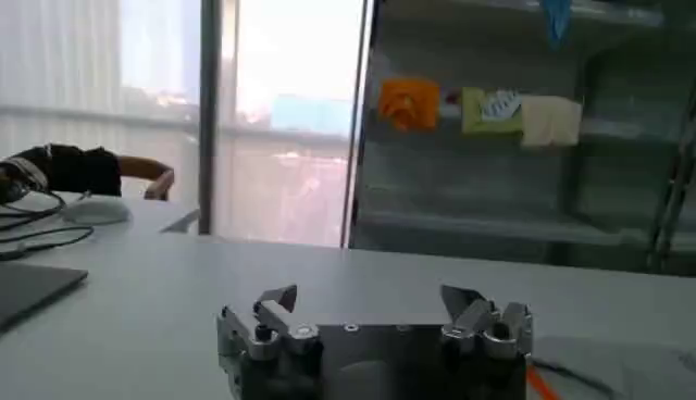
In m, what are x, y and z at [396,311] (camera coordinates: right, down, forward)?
(0.056, 0.127, 0.426)

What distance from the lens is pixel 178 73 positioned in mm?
1661

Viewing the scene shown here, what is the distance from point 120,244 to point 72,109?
1.59 meters

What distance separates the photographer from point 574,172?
149.8 cm

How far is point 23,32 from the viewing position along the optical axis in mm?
1617

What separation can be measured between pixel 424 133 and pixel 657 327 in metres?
1.12

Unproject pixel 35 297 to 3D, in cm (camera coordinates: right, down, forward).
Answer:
(-31.3, 9.2, 35.5)

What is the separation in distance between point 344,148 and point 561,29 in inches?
37.07

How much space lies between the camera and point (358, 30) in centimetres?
157.8

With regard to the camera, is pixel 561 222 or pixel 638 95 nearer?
pixel 561 222

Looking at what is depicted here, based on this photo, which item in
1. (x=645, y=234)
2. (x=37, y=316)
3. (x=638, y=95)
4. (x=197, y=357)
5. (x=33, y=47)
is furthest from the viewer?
(x=33, y=47)

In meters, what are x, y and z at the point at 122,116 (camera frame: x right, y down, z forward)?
(-1.085, -0.420, 1.704)

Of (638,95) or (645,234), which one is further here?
(638,95)

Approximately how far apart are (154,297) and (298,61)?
1.43m

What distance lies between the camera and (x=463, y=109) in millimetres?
1100

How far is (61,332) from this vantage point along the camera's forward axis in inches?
12.84

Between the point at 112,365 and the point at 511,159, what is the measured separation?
153.1 cm

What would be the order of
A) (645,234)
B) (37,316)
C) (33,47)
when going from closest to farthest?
1. (37,316)
2. (645,234)
3. (33,47)

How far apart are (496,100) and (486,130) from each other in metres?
0.10

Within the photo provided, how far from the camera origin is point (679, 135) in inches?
41.70

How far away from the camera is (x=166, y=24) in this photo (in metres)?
1.62

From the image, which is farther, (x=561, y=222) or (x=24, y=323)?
(x=561, y=222)

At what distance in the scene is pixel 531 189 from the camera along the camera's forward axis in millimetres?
1535
